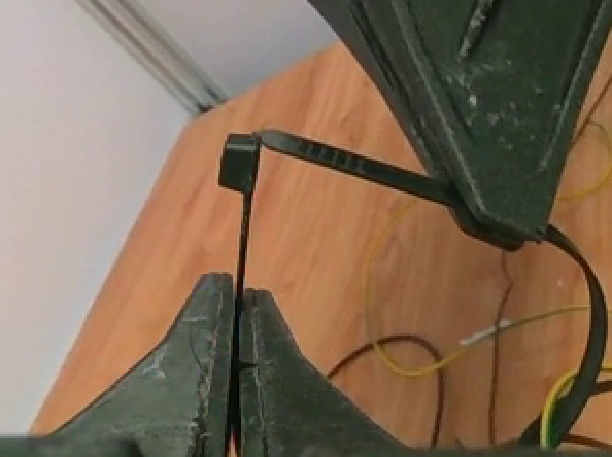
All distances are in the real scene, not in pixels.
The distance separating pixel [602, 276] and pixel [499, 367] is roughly 59 millimeters.
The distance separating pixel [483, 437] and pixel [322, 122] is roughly 352 millimeters.
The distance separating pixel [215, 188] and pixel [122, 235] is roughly 141 millimeters.
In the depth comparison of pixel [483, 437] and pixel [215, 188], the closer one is pixel [483, 437].
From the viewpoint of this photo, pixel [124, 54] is 866 millimeters away.
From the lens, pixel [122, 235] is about 791 millimeters away.
